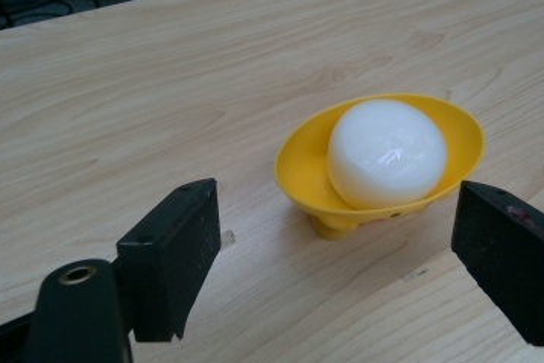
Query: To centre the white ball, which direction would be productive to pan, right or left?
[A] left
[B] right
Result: B
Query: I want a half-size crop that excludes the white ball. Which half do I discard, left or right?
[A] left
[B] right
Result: B
